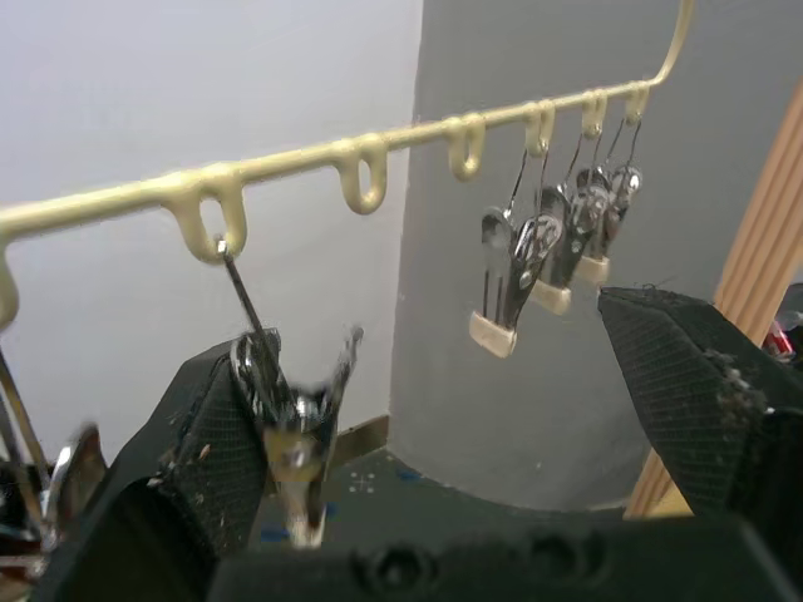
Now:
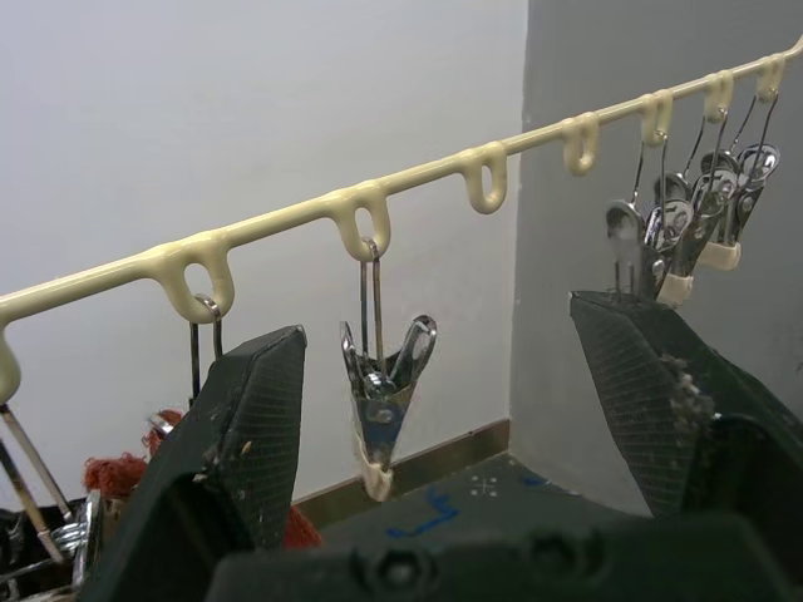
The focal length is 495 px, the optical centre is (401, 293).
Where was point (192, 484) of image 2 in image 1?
on the gripper
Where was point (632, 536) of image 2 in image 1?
on the gripper
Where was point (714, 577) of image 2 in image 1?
on the gripper
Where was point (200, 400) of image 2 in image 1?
on the gripper
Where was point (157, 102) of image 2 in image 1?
out of view
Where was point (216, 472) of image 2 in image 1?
on the gripper
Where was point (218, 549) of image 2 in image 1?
on the gripper
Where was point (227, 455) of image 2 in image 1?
on the gripper
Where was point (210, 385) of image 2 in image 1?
on the gripper
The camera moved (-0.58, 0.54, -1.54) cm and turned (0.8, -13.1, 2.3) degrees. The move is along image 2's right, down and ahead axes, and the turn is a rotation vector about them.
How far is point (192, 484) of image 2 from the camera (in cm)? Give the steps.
Same point in image 1: it moves with the camera, so can't triangulate
Depth by eye ≈ 6.2 cm
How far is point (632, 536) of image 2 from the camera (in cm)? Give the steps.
Same point in image 1: it moves with the camera, so can't triangulate
Depth by eye ≈ 4.9 cm
